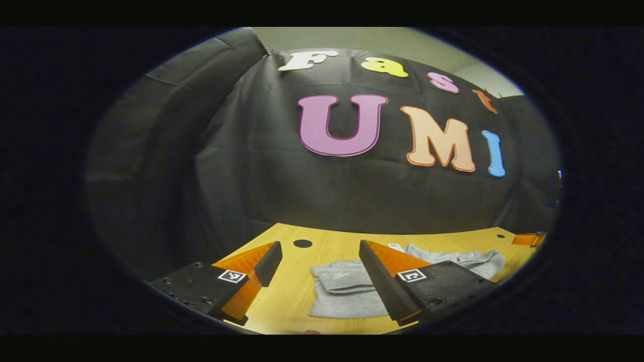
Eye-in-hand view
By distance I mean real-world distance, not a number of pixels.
Give an estimate of the distance between pixel column 417, row 166 and pixel column 231, row 263.

Around 23.6 inches.

Say the depth of pixel column 417, row 166.

Around 19.8 inches.

How much further away from here is pixel column 366, row 229 than pixel column 211, row 270?

Around 20.0 inches.

how far away is pixel column 211, row 270 from pixel column 416, row 146

Around 24.2 inches.

Check if pixel column 234, row 234 is closer to camera than pixel column 416, row 146. (yes/no)

No.

How far does the camera sit from pixel column 231, row 263?

Around 3.2 inches.

Tell me the distance from the camera to pixel column 300, row 170.

Around 22.7 inches.

